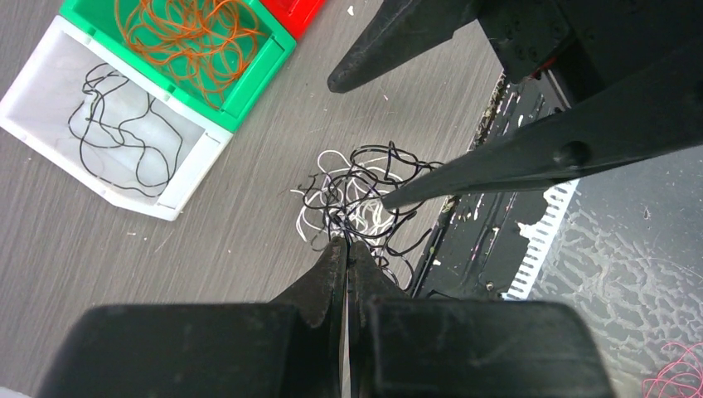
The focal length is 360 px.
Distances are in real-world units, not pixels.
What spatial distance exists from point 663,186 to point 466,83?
0.896 ft

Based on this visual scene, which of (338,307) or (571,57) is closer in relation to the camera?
(338,307)

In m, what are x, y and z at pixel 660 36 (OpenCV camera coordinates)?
(0.081, -0.043, 0.093)

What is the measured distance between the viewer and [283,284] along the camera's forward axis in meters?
0.44

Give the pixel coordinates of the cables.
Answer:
(356,199)

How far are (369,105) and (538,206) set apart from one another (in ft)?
0.78

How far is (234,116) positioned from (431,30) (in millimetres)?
278

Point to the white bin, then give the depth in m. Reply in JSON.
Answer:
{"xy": [41, 92], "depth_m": 0.352}

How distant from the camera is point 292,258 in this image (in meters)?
0.43

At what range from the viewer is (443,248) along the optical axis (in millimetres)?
436

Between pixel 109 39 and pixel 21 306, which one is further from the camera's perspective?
pixel 21 306

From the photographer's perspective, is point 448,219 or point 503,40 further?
point 448,219

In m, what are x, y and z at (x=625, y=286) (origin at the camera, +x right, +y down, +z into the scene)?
(0.342, 0.106, 0.442)

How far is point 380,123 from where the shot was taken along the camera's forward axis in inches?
16.62

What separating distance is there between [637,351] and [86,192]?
0.71 metres

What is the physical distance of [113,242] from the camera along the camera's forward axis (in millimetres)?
428

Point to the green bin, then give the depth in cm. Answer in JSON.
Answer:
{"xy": [261, 83], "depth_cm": 38.2}

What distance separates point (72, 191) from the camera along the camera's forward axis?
422mm

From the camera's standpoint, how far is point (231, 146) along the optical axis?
1.382 ft

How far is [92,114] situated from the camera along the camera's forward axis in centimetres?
39.7
